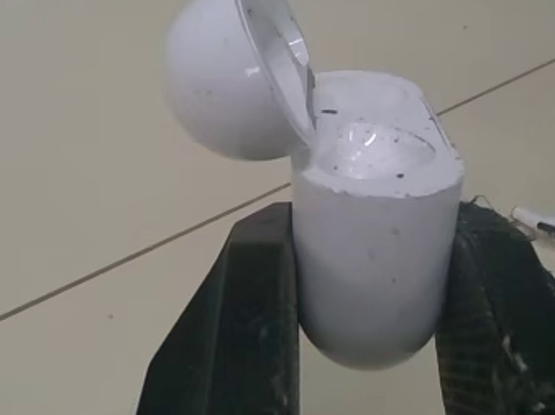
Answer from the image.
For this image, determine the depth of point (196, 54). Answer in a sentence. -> That's 70 mm.
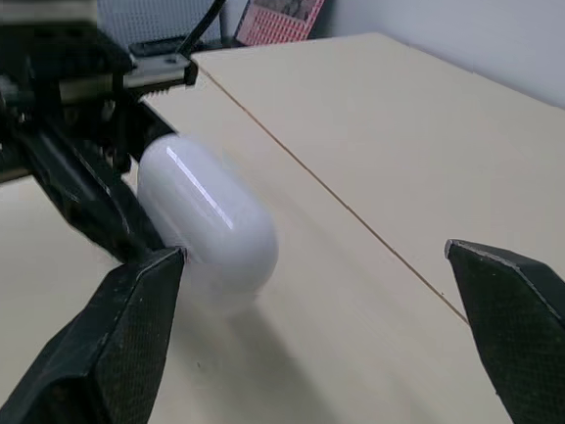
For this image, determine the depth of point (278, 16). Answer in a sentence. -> That's 916 mm.
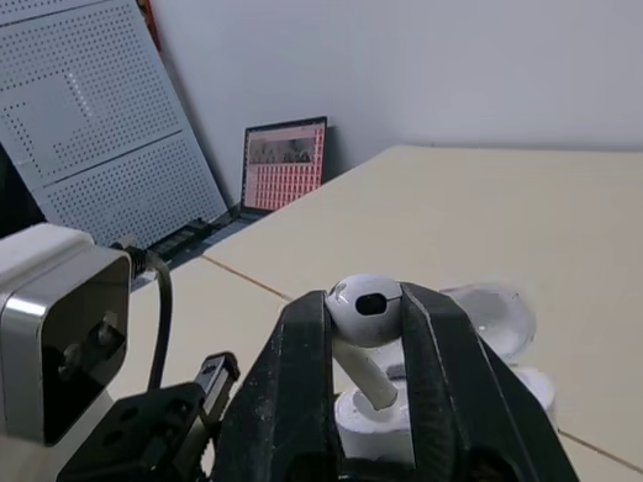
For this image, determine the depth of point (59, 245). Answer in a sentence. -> That's 128 mm.
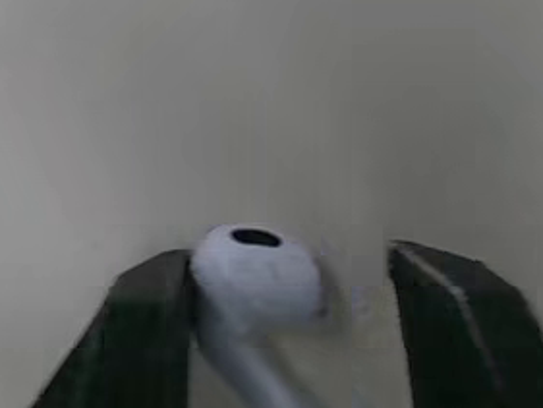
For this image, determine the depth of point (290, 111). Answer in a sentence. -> That's 100 mm.
